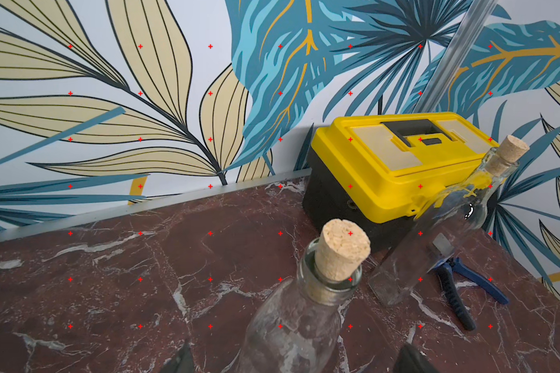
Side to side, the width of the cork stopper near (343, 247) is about 2 centimetres.
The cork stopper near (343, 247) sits 12 centimetres from the camera.
